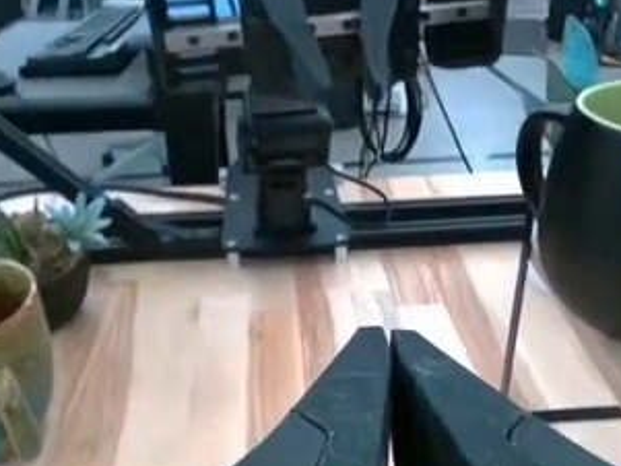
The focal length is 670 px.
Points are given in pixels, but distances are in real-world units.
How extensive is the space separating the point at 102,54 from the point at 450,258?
841 millimetres

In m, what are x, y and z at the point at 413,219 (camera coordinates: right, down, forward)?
(0.120, -0.015, 0.777)

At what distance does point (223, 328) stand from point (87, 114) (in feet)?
2.131

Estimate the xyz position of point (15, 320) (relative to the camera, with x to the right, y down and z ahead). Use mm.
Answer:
(-185, 55, 422)

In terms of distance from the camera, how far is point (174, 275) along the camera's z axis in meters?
0.701

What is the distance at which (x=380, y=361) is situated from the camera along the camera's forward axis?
0.089 meters

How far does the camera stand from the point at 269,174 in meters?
0.705

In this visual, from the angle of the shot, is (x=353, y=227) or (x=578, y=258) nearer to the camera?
(x=578, y=258)

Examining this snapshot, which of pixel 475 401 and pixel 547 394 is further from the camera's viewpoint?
pixel 547 394

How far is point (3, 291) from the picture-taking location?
48.1 centimetres

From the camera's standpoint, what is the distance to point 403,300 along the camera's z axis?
2.112ft

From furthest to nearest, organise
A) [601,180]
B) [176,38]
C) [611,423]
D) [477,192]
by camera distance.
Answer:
1. [477,192]
2. [611,423]
3. [176,38]
4. [601,180]

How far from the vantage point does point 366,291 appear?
0.662 meters

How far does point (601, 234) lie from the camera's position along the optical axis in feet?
0.952

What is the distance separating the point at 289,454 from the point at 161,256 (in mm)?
686

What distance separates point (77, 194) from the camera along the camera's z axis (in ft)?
2.219

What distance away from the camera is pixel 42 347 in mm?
450

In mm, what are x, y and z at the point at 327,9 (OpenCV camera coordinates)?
(8, -111, 334)

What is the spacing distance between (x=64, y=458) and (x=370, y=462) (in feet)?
1.549

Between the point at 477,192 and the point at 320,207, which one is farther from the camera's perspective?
the point at 477,192

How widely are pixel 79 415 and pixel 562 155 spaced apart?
401mm

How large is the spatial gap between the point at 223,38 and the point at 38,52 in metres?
1.066

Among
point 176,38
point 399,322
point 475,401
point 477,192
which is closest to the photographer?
point 475,401
